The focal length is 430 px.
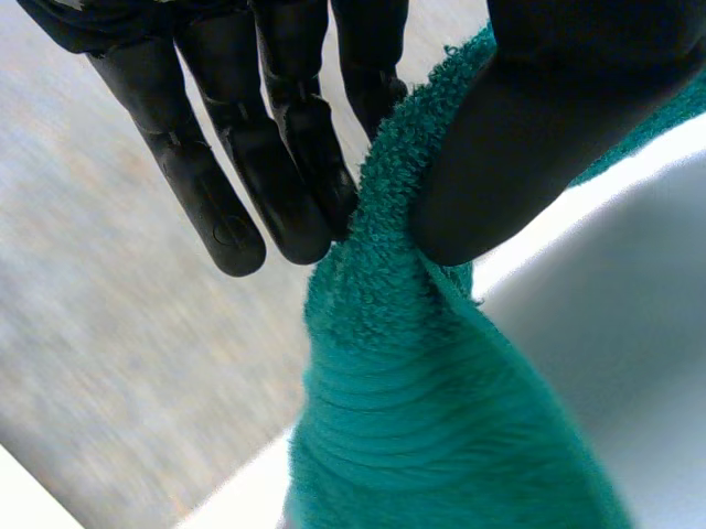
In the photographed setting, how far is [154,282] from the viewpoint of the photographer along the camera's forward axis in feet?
1.839

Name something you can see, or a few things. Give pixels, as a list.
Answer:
- towel (430, 419)

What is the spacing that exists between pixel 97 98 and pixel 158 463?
1.560ft

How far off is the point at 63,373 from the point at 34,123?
0.309m

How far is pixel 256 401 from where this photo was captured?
59.3 centimetres

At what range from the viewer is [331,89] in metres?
0.623

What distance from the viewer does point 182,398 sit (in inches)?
22.37

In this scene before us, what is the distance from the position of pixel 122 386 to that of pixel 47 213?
9.24 inches

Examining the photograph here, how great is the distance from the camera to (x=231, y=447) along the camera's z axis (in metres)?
0.584

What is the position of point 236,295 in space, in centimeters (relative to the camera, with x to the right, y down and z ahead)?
(-15.9, 3.8, 58.6)

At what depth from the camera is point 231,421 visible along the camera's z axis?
0.584m

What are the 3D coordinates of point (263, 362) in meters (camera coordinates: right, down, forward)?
(-0.125, 0.129, 0.595)

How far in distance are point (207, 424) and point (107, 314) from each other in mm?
193

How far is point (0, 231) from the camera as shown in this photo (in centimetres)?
51.5

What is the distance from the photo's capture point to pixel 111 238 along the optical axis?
0.547 metres
